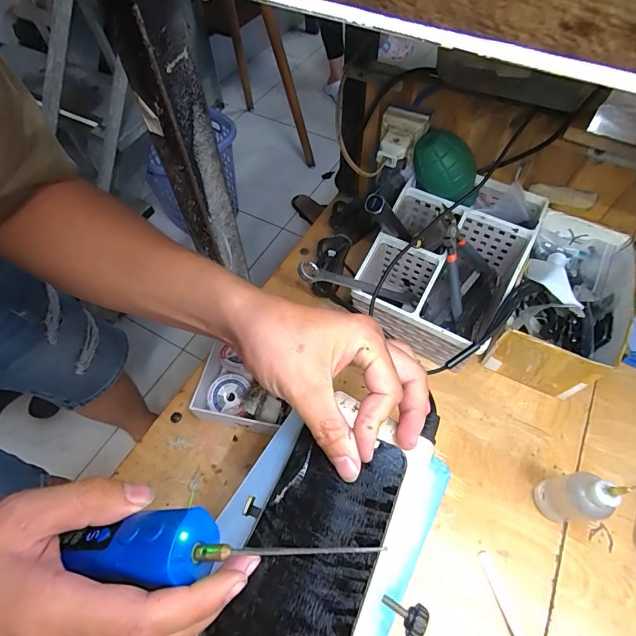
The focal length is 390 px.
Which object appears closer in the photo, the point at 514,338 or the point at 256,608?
the point at 256,608

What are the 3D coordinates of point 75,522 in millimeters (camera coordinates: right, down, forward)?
(-125, 105, 208)

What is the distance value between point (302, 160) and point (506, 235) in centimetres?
140.0

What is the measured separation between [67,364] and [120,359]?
0.138 meters

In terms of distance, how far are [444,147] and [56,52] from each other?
2.194 ft

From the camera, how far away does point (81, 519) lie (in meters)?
0.209

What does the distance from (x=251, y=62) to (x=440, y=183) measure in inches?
71.69

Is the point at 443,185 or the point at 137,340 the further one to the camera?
the point at 137,340

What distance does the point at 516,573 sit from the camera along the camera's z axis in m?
0.346

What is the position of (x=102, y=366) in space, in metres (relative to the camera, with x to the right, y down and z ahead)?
(-0.387, 0.085, 0.707)

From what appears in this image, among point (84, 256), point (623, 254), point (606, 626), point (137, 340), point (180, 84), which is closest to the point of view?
point (180, 84)

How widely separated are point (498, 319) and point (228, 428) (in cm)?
29.2

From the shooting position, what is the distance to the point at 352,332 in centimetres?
24.3

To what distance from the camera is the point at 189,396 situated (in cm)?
43.3

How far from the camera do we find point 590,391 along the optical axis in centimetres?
41.6

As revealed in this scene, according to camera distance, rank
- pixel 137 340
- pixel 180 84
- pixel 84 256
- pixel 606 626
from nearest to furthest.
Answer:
pixel 180 84, pixel 84 256, pixel 606 626, pixel 137 340

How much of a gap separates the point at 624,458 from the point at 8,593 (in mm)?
486

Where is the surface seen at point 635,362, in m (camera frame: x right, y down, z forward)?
(0.351, 0.048, 0.425)

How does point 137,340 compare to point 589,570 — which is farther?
point 137,340

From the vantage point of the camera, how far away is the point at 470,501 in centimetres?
37.5

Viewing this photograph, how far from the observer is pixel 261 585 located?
0.228 meters

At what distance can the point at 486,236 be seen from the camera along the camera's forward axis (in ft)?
1.414

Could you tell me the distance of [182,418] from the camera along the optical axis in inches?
16.64
